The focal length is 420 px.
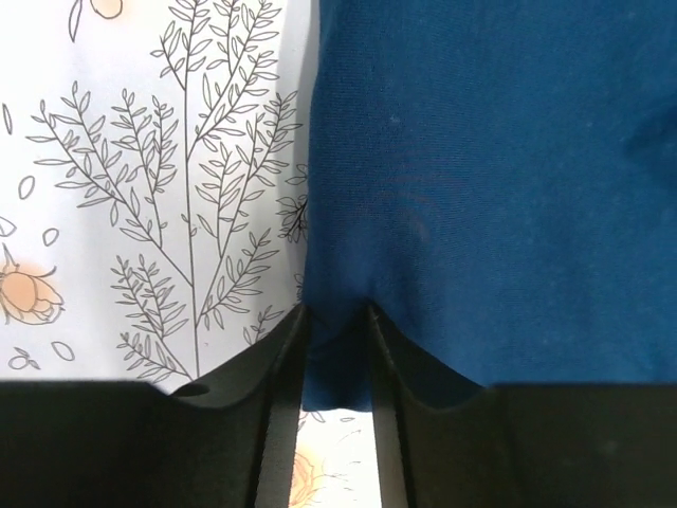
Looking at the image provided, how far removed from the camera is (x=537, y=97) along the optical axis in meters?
0.13

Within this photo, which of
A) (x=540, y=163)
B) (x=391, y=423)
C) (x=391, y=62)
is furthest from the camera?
(x=540, y=163)

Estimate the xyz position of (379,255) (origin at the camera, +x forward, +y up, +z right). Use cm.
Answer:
(13.9, 0.1, 1.3)

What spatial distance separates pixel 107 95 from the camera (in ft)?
0.39

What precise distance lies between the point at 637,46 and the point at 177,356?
18.3 cm

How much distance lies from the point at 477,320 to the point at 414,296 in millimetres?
28

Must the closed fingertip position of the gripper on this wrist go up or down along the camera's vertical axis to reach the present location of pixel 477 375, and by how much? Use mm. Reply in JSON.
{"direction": "down", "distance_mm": 26}

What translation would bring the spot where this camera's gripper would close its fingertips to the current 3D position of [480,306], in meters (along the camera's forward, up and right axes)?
(0.004, 0.002, 0.054)

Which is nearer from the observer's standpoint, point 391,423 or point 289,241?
point 391,423

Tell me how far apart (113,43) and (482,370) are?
16.4cm

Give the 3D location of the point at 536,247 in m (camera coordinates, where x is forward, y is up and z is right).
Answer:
(0.150, 0.004, 0.072)

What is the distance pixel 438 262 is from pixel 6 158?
0.444ft

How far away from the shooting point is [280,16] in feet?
0.40

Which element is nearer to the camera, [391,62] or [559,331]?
[391,62]

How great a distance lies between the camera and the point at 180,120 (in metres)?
0.12

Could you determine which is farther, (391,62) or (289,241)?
(289,241)

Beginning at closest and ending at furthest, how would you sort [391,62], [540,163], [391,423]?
[391,423], [391,62], [540,163]

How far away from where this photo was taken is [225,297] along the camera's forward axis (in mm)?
144

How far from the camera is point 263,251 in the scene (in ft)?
0.47

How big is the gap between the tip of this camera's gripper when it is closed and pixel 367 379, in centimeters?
2.9

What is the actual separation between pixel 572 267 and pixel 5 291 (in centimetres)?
19.3

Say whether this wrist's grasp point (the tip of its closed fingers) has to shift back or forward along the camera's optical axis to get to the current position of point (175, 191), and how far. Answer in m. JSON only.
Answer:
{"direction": "back", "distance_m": 0.020}

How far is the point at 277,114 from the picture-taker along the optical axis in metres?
0.13

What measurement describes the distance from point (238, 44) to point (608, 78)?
11.8 centimetres

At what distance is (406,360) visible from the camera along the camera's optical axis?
9.3cm

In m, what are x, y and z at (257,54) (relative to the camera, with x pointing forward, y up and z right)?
(0.123, 0.061, -0.024)

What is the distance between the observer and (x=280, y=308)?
0.15 meters
